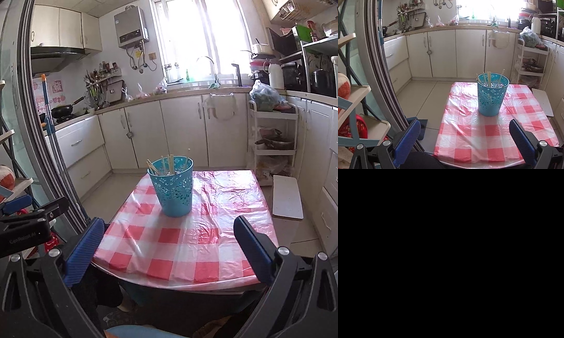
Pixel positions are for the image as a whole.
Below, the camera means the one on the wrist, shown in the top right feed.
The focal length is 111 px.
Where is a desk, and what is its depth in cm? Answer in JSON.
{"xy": [483, 144], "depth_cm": 35.2}
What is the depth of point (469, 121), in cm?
45.1
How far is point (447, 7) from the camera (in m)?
1.432
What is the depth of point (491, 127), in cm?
42.2
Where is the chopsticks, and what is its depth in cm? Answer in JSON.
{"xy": [489, 79], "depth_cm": 48.0}
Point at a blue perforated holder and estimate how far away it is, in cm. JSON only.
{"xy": [491, 96], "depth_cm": 40.4}
